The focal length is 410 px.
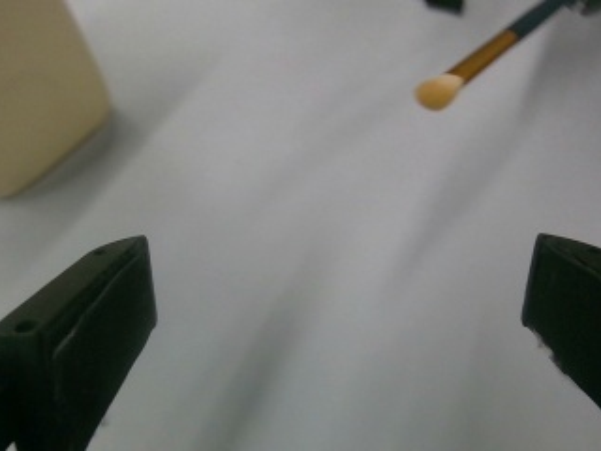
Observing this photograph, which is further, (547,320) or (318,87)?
(318,87)

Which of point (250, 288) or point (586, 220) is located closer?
point (250, 288)

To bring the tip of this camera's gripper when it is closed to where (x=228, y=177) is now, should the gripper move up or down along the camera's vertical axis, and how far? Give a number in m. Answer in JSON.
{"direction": "up", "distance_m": 0.032}

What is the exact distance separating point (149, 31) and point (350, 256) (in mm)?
184

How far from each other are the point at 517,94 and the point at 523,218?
0.275 feet

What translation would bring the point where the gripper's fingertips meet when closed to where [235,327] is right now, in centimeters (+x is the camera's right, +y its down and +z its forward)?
(-3.7, 3.6, 6.1)

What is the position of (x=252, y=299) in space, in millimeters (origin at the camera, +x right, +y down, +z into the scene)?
(-21, 33, 180)

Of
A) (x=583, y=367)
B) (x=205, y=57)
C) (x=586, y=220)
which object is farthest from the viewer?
(x=205, y=57)

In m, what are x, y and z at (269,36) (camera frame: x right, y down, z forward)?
(-0.019, -0.116, 0.249)

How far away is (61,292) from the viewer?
68 mm

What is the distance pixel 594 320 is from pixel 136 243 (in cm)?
9.1

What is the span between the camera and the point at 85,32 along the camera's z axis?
0.242m

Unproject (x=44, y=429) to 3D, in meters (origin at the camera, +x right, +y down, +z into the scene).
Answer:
(-0.038, 0.030, 0.060)

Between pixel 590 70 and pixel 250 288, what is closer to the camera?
pixel 250 288

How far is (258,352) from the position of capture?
0.171 meters

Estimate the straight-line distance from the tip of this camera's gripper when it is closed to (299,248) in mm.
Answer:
78

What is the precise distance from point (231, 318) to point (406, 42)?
0.197m

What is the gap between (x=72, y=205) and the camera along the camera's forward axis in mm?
194

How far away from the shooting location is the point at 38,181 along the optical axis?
19.8 cm

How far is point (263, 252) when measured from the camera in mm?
190

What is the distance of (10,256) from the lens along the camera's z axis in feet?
0.596

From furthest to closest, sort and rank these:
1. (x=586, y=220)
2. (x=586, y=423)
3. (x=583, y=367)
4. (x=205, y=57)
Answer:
1. (x=205, y=57)
2. (x=586, y=220)
3. (x=586, y=423)
4. (x=583, y=367)

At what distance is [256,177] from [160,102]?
7.2cm

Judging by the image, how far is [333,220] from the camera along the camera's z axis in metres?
0.198

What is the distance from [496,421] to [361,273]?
81 mm

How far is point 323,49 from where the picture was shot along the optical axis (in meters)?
0.247

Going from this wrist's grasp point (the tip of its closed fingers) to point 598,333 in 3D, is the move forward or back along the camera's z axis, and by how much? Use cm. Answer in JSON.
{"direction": "back", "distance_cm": 4.0}
